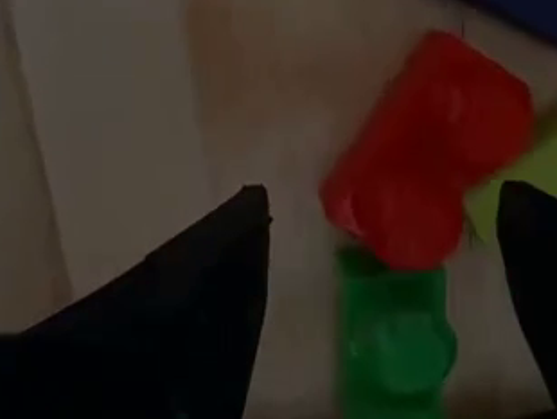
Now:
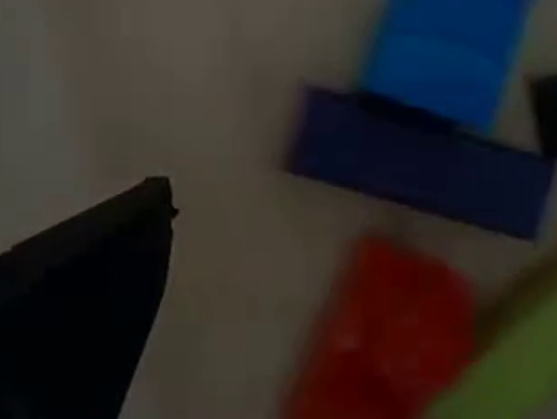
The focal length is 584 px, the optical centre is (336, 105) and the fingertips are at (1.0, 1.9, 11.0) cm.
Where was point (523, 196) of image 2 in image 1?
out of view
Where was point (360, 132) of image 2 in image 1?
out of view
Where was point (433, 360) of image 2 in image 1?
[496, 139]
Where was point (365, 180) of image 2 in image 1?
out of view
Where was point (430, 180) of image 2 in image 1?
out of view
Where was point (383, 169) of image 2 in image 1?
out of view
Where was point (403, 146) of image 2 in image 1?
out of view
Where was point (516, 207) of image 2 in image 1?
out of view
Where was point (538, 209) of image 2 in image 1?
out of view
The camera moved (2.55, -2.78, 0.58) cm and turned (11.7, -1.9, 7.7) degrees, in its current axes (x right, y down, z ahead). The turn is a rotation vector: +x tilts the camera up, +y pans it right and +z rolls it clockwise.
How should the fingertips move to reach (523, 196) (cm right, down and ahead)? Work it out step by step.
Match in image 1: out of view, so can't triangulate
Depth ≈ 16.4 cm
Right of the camera = (x - centre x) · depth / focal length = (523 - 336) · 16.4 / 584 = 5.3 cm
Down from the camera = (y - centre y) · depth / focal length = (196 - 105) · 16.4 / 584 = 2.6 cm
Offset = (right, down, depth) - fingertips = (5.3, 2.6, 16.4) - (1.0, 1.9, 11.0) = (4.3, 0.7, 5.4) cm
Would closing now pinch that exact spot? no
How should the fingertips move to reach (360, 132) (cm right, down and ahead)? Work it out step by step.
Match in image 1: out of view, so can't triangulate
Depth ≈ 15.9 cm
Right of the camera = (x - centre x) · depth / focal length = (360 - 336) · 15.9 / 584 = 0.7 cm
Down from the camera = (y - centre y) · depth / focal length = (132 - 105) · 15.9 / 584 = 0.7 cm
Offset = (right, down, depth) - fingertips = (0.7, 0.7, 15.9) - (1.0, 1.9, 11.0) = (-0.3, -1.2, 4.9) cm
Would closing now pinch that exact spot? no
